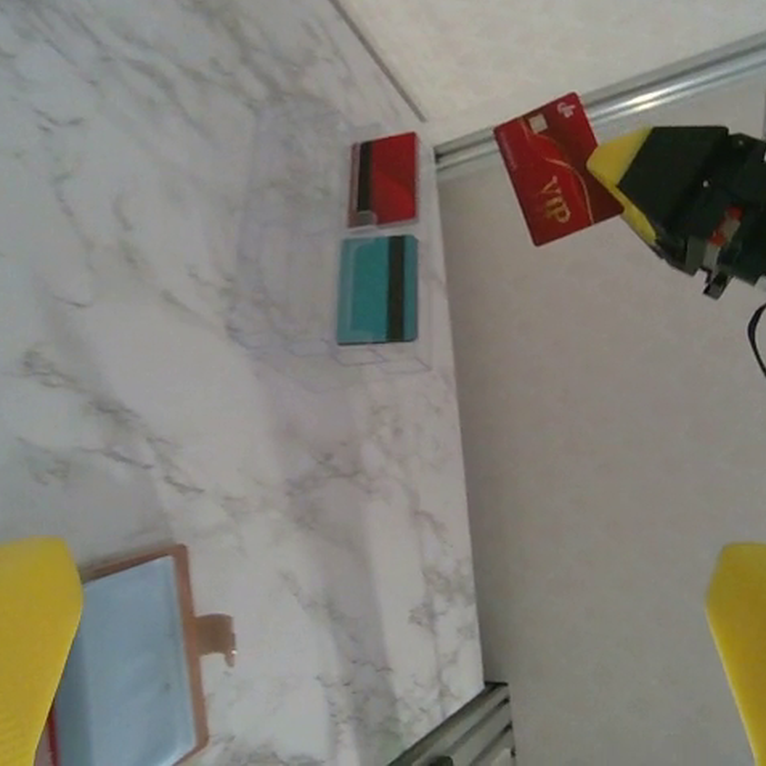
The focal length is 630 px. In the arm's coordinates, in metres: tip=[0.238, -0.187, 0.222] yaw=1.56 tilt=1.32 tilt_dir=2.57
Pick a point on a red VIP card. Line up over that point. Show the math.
Red VIP card: pixel (558, 169)
Spot straight below the gripper: left of the image
Gap right in the image ≈ 0.204 m
Gap up in the image ≈ 0.257 m
Image right, in the arm's axes = (cos(yaw), sin(yaw)) = (cos(1.56), sin(1.56)) = (0.011, 1.000)
Image up, in the arm's axes = (-sin(yaw), cos(yaw)) = (-1.000, 0.011)
Move = gap right × image right + gap up × image up = 0.204 × (0.011, 1.000) + 0.257 × (-1.000, 0.011) = (-0.255, 0.207) m
Target = tip + move = (0.238, -0.187) + (-0.255, 0.207) = (-0.017, 0.020) m
Distance to move = √((-0.255)² + 0.207²) = 0.328 m
Lined up to begin with (within 0.02 m)? 0.328 ≥ 0.02, so no
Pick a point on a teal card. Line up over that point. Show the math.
Teal card: pixel (378, 289)
Spot straight below the gripper: left of the image
Gap right in the image ≈ 0.241 m
Gap up in the image ≈ 0.233 m
Image right, in the arm's axes = (cos(yaw), sin(yaw)) = (cos(1.56), sin(1.56)) = (0.011, 1.000)
Image up, in the arm's axes = (-sin(yaw), cos(yaw)) = (-1.000, 0.011)
Move = gap right × image right + gap up × image up = 0.241 × (0.011, 1.000) + 0.233 × (-1.000, 0.011) = (-0.230, 0.244) m
Target = tip + move = (0.238, -0.187) + (-0.230, 0.244) = (0.008, 0.057) m
Distance to move = √((-0.230)² + 0.244²) = 0.335 m
Lined up to begin with (within 0.02 m)? 0.335 ≥ 0.02, so no
